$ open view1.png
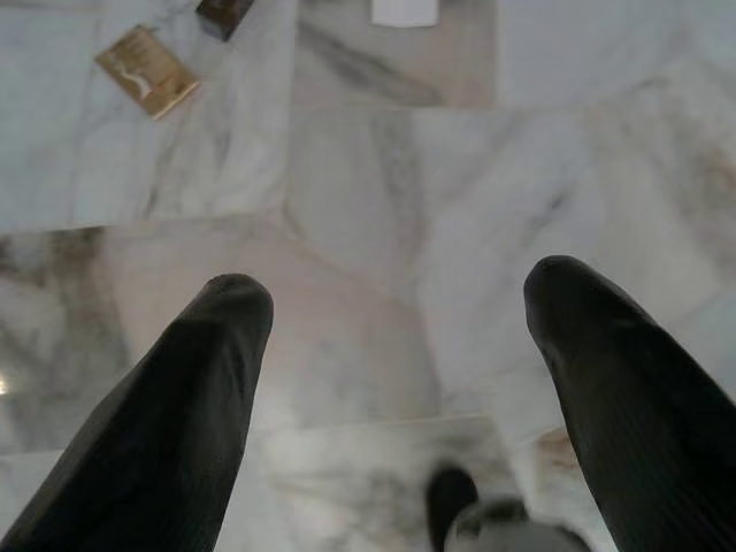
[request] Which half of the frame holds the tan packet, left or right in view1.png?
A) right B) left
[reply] B
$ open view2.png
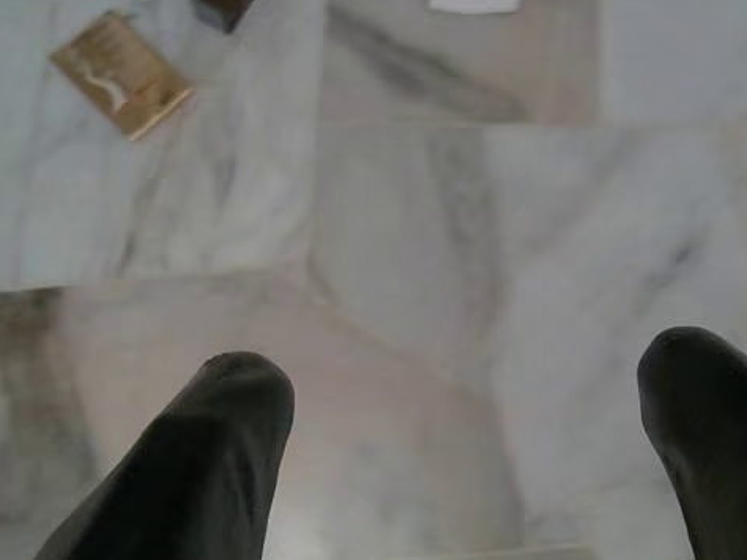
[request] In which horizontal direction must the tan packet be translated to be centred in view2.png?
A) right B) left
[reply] A
